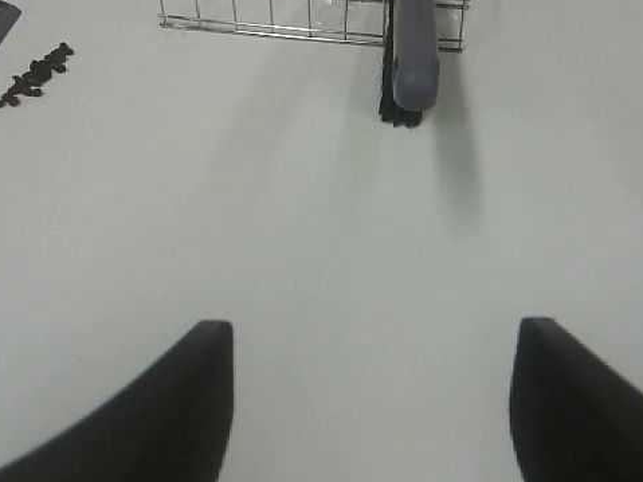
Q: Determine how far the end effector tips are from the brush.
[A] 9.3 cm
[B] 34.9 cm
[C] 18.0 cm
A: [B]
